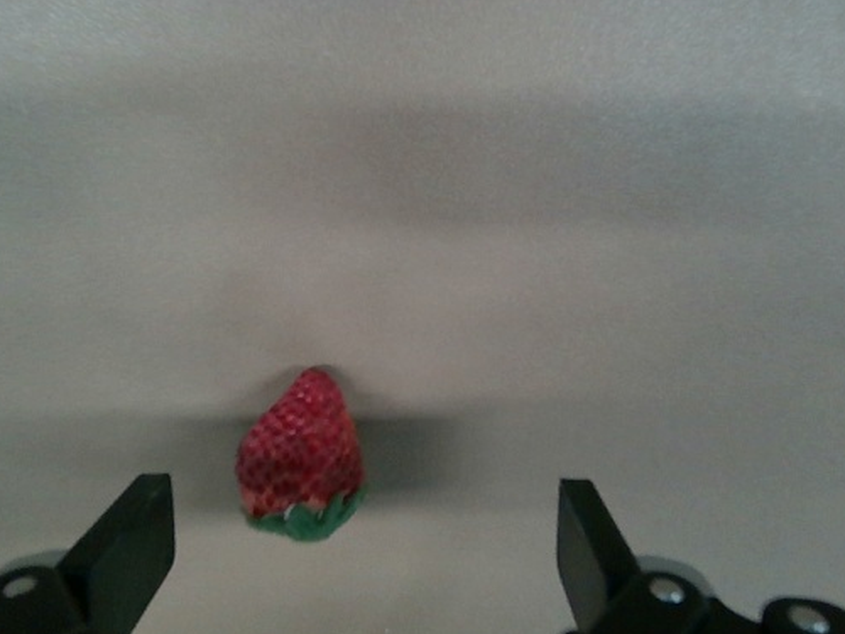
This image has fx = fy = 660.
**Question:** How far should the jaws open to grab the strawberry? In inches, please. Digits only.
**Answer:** 1.2

